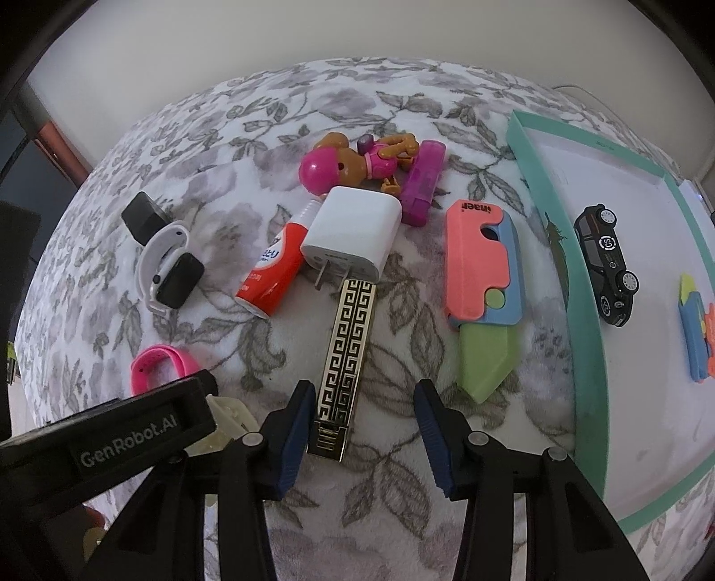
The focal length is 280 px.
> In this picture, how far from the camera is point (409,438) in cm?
11.6 centimeters
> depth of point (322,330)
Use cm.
14.0 centimeters
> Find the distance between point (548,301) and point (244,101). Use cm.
42.0 centimeters
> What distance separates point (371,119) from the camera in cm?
20.2 centimeters
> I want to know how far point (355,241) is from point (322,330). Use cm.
4.8 centimeters
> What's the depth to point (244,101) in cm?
27.1 centimeters
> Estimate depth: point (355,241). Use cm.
12.6 centimeters
